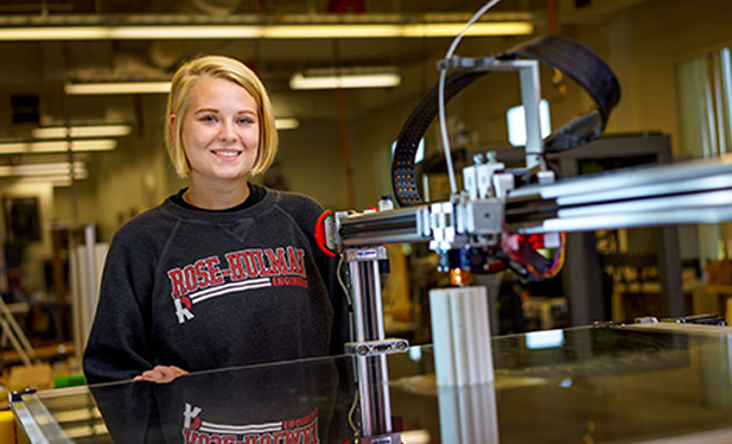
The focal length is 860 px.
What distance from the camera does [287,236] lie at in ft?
5.07

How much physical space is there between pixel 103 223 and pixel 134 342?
173 inches

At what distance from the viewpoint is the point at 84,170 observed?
557 cm

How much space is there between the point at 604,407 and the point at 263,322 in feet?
2.74

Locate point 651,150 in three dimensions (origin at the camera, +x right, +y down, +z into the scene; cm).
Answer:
(156, -39, 469)

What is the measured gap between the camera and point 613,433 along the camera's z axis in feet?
2.01

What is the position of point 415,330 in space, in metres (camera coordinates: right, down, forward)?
(0.31, 0.68, 5.40)

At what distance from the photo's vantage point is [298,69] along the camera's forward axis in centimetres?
608

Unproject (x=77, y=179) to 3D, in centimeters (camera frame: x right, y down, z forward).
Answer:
(-187, -27, 557)

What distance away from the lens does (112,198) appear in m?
5.62

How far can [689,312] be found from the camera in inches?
223

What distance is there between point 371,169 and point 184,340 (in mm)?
4730

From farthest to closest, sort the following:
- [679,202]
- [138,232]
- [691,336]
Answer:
[138,232], [691,336], [679,202]

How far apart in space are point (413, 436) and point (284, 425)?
131mm

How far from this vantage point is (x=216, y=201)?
154cm

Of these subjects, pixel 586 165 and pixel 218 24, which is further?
pixel 218 24

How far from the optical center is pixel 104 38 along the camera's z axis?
5605mm

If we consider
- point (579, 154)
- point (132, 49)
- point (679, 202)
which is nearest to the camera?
point (679, 202)

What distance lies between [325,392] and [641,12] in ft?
20.2

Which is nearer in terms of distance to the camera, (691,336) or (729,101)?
(691,336)

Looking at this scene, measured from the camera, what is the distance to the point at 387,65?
246 inches

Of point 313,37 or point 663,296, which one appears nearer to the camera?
point 663,296

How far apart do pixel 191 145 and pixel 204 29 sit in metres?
4.33
